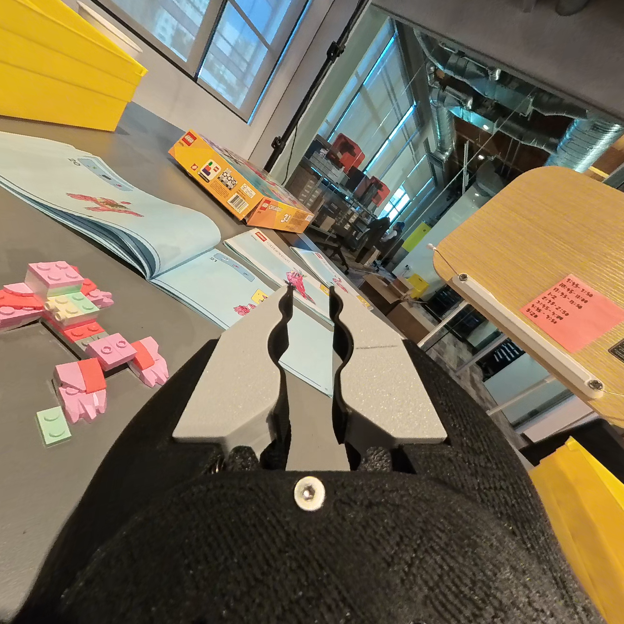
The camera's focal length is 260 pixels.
The picture puts the surface at [566, 381] at a depth of 32 centimetres.
The distance from the camera to the surface at [361, 523] is 5 centimetres.
The picture puts the surface at [143, 507] at a depth of 5 centimetres.
Seen from the camera, the surface at [312, 198] lies at a depth of 391 centimetres.
The estimated depth of the surface at [354, 51] from the camera is 287 centimetres.
